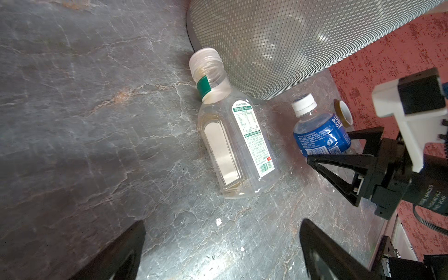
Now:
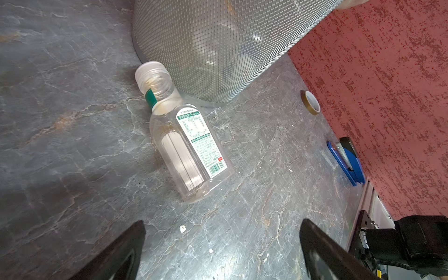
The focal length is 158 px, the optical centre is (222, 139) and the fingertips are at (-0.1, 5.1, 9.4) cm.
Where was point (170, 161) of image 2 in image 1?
[211, 152]
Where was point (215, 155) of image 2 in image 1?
[264, 154]
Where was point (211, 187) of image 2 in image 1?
[258, 186]
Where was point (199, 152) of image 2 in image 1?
[251, 148]
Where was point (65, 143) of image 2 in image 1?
[122, 118]
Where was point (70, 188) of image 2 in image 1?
[124, 163]
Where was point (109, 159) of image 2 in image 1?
[159, 140]
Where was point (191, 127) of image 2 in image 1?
[244, 121]
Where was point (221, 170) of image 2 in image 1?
[269, 170]
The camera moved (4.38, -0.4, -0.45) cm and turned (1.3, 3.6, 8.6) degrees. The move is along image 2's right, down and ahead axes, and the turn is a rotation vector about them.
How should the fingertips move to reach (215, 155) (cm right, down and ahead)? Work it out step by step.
In image 1: (264, 154)
Lens distortion: small
With the camera's turn undone = (264, 154) rotated by (-1.3, -3.6, -8.6) degrees = (256, 152)
Shift in x = 256 - 215 = 41 px
Pixels from centre = 256 - 222 = 34 px
Depth = (focal length * move right - pixels from centre * move ahead) / shift = (158 * 4.38 - 34 * (-0.45)) / 41 = (692.04 - (-15.3)) / 41 = 707.34 / 41 = 17.3 cm
Right of the camera = (x - centre x) * depth / focal length = (215 - 222) * 17.3 / 158 = -0.8 cm
Down from the camera = (y - centre y) * depth / focal length = (155 - 139) * 17.3 / 158 = 1.8 cm
Offset = (right, down, depth) - fingertips = (-0.8, 1.8, 17.3) - (-0.1, 5.1, 9.4) = (-0.7, -3.3, 7.9) cm
Is that point where the fingertips would close? no
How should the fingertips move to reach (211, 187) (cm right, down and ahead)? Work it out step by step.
In image 1: (258, 186)
Lens distortion: small
With the camera's turn undone = (258, 186) rotated by (-1.3, -3.6, -8.6) degrees = (255, 184)
Shift in x = 255 - 211 = 44 px
Pixels from centre = 255 - 222 = 33 px
Depth = (focal length * move right - pixels from centre * move ahead) / shift = (158 * 4.38 - 33 * (-0.45)) / 44 = (692.04 - (-14.85)) / 44 = 706.89 / 44 = 16.1 cm
Right of the camera: about -1.1 cm
Down from the camera: about 4.6 cm
Offset = (right, down, depth) - fingertips = (-1.1, 4.6, 16.1) - (-0.1, 5.1, 9.4) = (-1.0, -0.5, 6.7) cm
Is that point where the fingertips would close? no
